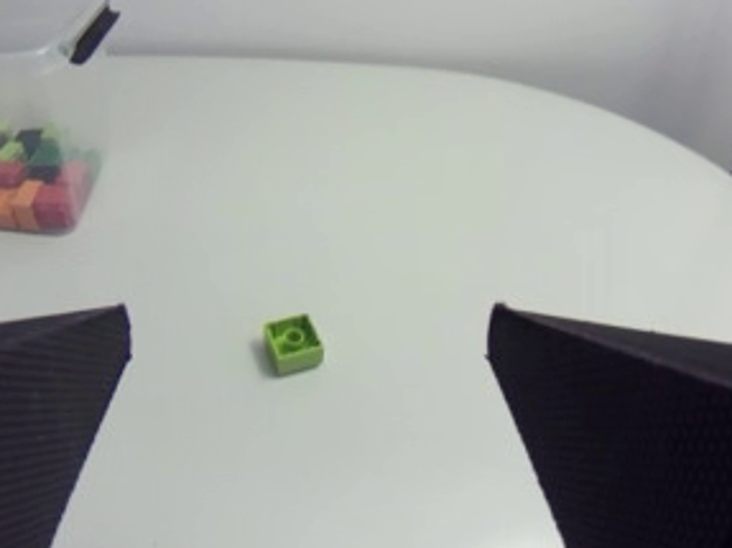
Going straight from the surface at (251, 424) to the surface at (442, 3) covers 57.8 cm.
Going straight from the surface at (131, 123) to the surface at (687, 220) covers 60.8 cm.
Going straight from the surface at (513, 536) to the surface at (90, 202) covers 43.6 cm.
